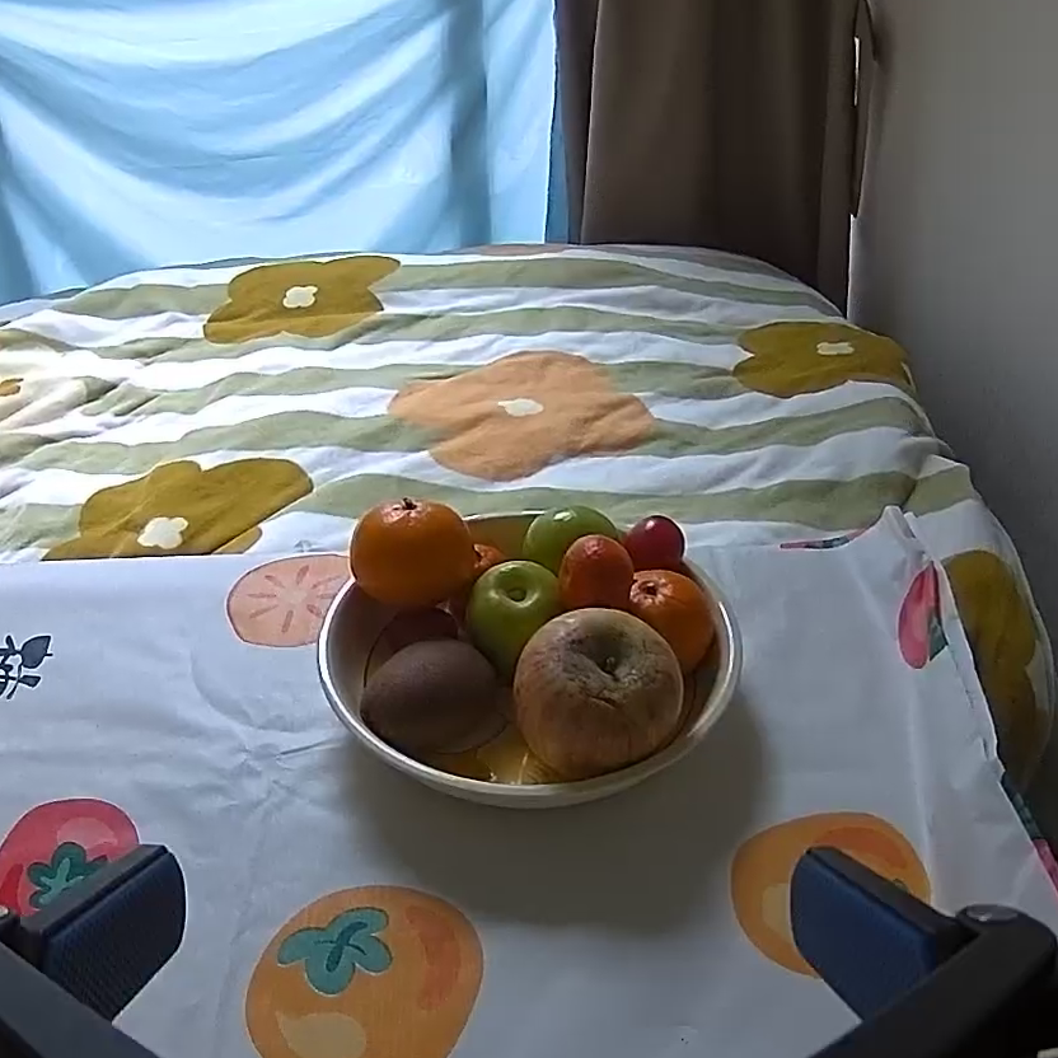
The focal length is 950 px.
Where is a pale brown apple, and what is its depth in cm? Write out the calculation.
Position in the image: (598, 678)
Opposite edges: (515, 712), (678, 667)
Size in pixels = sqrt((678 - 515)^2 + (712 - 667)^2) = 169 px
Real size ≈ 7.0 cm
Distance from the camera = focal length * real size / size in pixels = 950 * 7.0 / 169 = 39.3 cm
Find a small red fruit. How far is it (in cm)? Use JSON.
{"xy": [598, 569], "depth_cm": 42.3}
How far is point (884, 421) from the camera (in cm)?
94.1
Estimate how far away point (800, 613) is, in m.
0.50
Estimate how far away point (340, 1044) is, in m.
0.33
